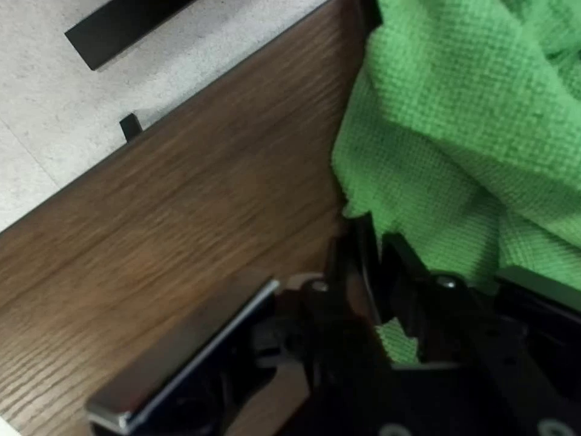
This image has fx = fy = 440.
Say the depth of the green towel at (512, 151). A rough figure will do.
I'd say 13 cm.

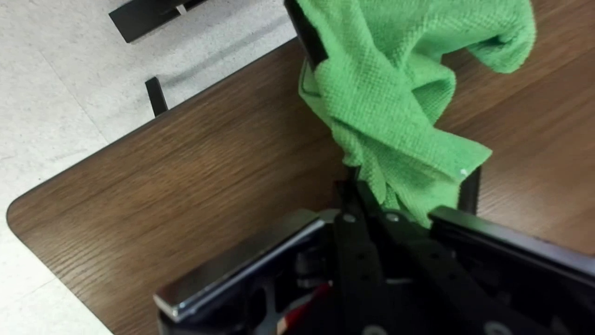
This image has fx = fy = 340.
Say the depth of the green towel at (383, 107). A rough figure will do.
I'd say 16 cm.

